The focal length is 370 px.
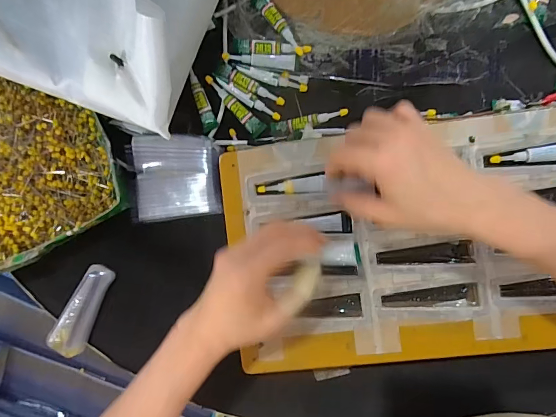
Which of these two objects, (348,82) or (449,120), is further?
(348,82)

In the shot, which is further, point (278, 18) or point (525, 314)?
point (278, 18)

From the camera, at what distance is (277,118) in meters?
0.418

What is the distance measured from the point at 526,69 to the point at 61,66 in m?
0.476

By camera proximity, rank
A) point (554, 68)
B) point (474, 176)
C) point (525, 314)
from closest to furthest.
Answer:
point (474, 176), point (525, 314), point (554, 68)

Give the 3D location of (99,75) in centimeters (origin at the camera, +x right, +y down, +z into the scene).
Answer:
(-16.5, -12.3, 35.0)

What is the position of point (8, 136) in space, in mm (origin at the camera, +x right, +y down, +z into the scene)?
(-300, -80, 420)

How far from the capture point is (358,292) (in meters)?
0.358

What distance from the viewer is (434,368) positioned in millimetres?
368

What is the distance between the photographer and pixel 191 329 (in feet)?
0.971

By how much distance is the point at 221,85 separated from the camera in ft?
1.348

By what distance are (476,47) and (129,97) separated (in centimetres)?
36.5

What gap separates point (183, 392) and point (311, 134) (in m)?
0.264

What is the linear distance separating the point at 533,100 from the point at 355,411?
375 mm

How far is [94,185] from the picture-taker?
423mm

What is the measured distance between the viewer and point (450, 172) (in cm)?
26.4

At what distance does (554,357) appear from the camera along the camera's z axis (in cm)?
35.1

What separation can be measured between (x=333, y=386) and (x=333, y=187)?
9.02 inches

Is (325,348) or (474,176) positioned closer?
(474,176)

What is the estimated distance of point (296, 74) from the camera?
41.6cm

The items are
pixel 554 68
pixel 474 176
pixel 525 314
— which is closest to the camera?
pixel 474 176

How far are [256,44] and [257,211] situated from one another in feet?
0.612

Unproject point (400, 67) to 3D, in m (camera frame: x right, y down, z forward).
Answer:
(0.135, -0.155, 0.407)
